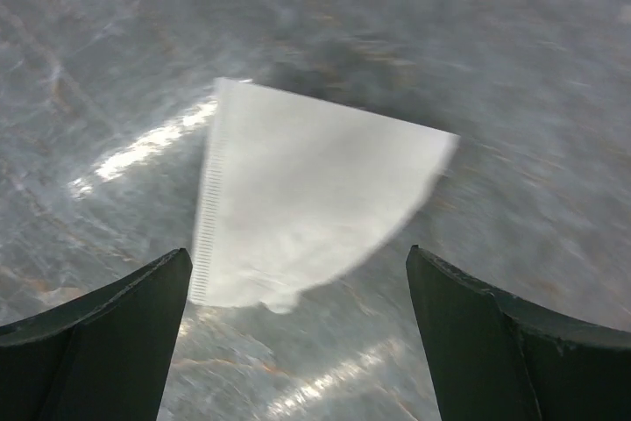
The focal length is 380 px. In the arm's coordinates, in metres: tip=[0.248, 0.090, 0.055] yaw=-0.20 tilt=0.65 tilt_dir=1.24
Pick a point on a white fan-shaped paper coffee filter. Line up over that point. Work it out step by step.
White fan-shaped paper coffee filter: at (312, 202)
Spot straight below the gripper: (289, 225)
Gap right in the picture: about 0.013 m
Gap up in the picture: about 0.013 m
Picture right, in the arm's axes = (cos(yaw), sin(yaw)) = (cos(-0.20), sin(-0.20)) = (0.980, -0.199)
Picture up, in the arm's axes = (-sin(yaw), cos(yaw)) = (0.199, 0.980)
Move = gap right * picture right + gap up * picture up = 0.013 * (0.980, -0.199) + 0.013 * (0.199, 0.980) = (0.015, 0.010) m
New position = tip + move = (0.248, 0.090) + (0.015, 0.010) = (0.263, 0.100) m
Distance to move = sqrt(0.015^2 + 0.010^2) = 0.018 m
Lined up before moving (within 0.02 m)? 0.018 < 0.02, so yes
